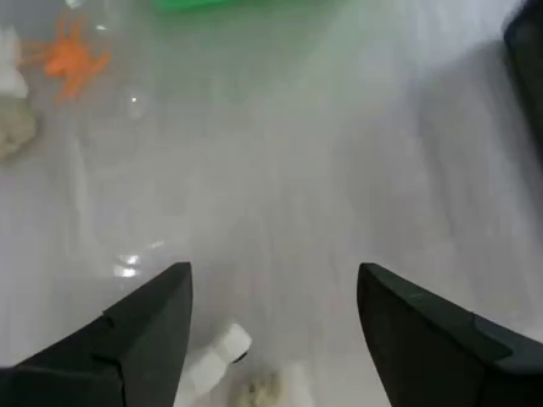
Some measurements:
Q1. Tell me if the tool tip is pointed at the tan skull located at (254, 401) with no more than 1.5 inches of miss.
A1. No.

Q2. Find the depth of the tan skull located at (254, 401). Give it in inches. Leave out the unit.
A2. 6

